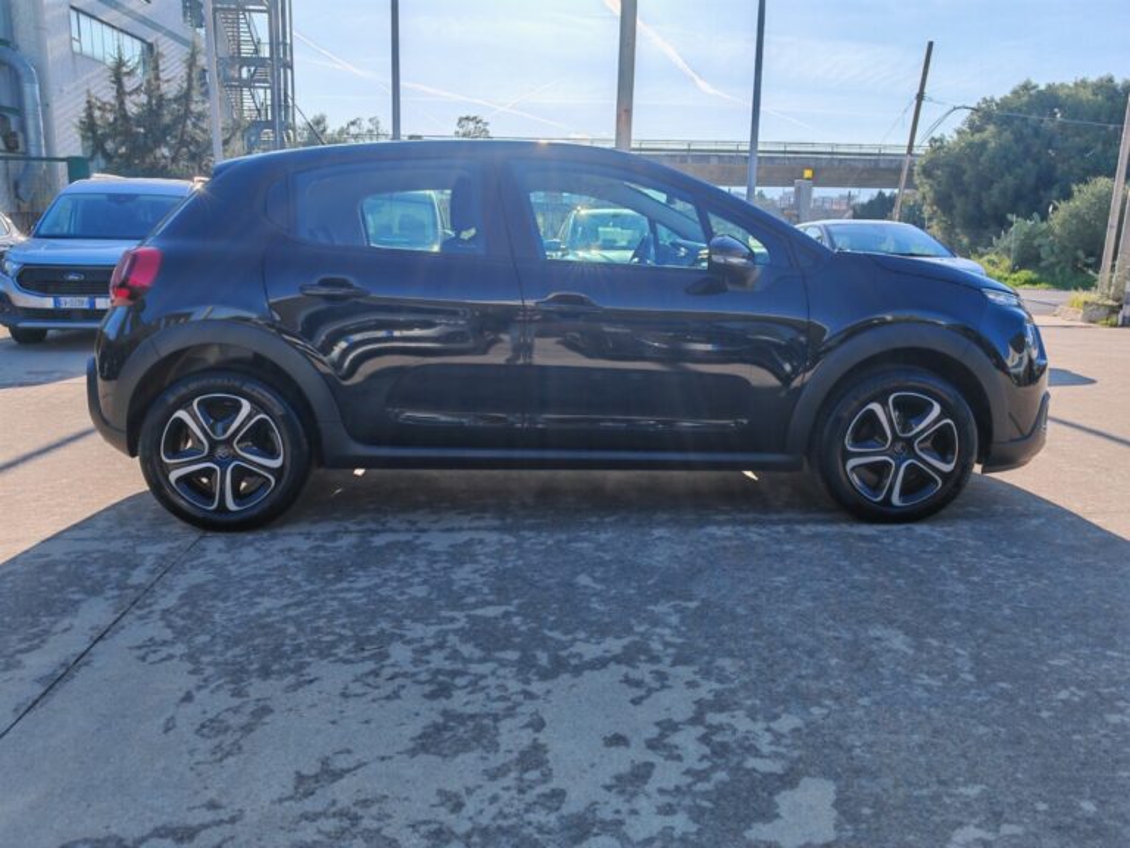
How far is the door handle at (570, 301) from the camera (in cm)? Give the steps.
Edges: (535, 305), (598, 306)
Physical size ≈ 22.5 cm
Size in the image = √((598 − 535)² + (306 − 305)²) = 63 px
Focal length ≈ 880 px
Distance = focal length × physical size ÷ size in the image = 880 × 22.5 ÷ 63 = 314.3 cm
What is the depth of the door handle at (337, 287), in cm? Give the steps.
Edges: (299, 289), (364, 289)
Physical size ≈ 22.6 cm
Size in the image = 364 − 299 = 65 px
Distance = focal length × physical size ÷ size in the image = 880 × 22.6 ÷ 65 = 306.0 cm
